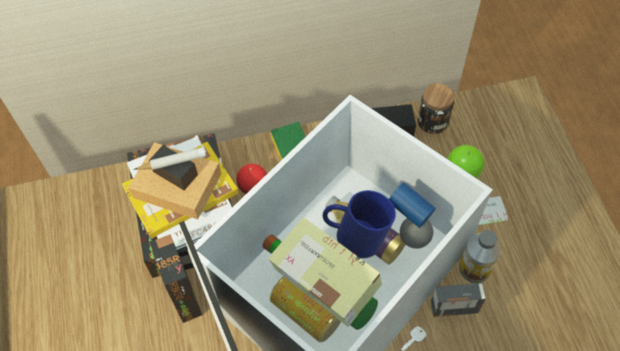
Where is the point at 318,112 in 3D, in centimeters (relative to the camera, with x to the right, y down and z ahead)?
(2.4, -17.8, 205.4)

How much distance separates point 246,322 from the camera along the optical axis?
47.01 inches

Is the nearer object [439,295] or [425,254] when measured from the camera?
[439,295]

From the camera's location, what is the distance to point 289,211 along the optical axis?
1354 mm

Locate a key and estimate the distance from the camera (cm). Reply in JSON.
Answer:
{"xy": [415, 336], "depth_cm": 127.1}

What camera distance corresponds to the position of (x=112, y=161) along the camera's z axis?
79.14 inches

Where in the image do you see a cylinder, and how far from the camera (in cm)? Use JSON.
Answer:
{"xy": [411, 205], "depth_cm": 123.8}

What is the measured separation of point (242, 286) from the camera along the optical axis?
132.7 cm

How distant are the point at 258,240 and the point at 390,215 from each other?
246 mm

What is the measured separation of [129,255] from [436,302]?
578mm

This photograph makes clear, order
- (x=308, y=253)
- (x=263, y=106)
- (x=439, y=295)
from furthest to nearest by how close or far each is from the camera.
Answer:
(x=263, y=106)
(x=439, y=295)
(x=308, y=253)

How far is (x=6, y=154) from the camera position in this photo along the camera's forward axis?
240.1cm

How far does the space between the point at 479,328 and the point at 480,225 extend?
207mm

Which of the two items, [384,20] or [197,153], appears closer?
[197,153]

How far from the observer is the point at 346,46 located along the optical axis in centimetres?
183.8

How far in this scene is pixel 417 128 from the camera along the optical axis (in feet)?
4.942

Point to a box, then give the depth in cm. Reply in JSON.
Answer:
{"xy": [172, 194], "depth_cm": 126.4}

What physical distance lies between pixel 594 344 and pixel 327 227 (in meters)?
0.522

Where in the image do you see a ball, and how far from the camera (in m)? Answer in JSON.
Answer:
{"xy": [416, 234], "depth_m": 1.265}

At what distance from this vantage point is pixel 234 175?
4.772ft

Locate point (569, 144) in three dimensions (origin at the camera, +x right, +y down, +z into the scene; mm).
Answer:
(533, -64, 1479)
